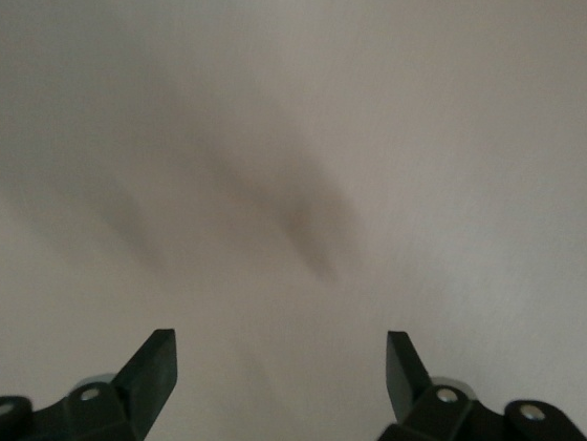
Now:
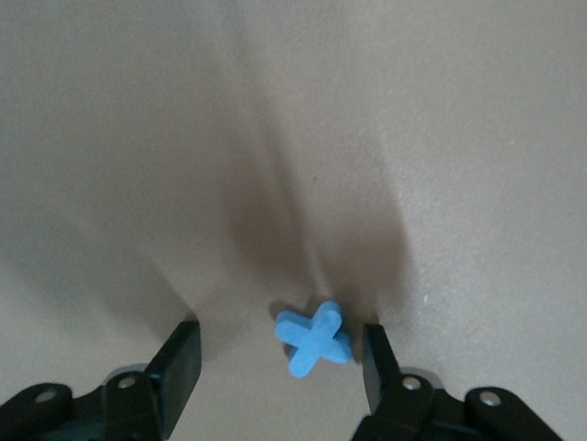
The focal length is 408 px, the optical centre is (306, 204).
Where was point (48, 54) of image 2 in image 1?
hidden
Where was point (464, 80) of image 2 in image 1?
[372, 336]
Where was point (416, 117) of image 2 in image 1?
[352, 361]
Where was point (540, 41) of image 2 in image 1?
[408, 305]
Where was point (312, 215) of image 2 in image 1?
[312, 426]
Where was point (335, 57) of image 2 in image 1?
[297, 345]
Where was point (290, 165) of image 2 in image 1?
[291, 404]
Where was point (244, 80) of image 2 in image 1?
[252, 370]
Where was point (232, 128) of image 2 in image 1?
[253, 395]
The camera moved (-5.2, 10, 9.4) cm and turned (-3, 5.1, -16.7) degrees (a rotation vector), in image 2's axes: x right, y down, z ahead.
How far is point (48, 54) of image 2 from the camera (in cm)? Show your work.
In image 1: hidden, so can't triangulate
Estimated depth ≈ 12.0 cm
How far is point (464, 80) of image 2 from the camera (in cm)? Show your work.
In image 1: (372, 336)
Lens distortion: small
Corrected for the turn = (372, 336) rotated by (3, -5.1, 16.7) degrees = (298, 320)
Shift in y = 320 - 80 = 240 px
Pixels from centre = 320 - 204 = 116 px
Depth = (focal length * move down - pixels from centre * move ahead) / shift = (408 * 10 - 116 * 9.4) / 240 = (4080 - 1090.4) / 240 = 2989.6 / 240 = 12.5 cm
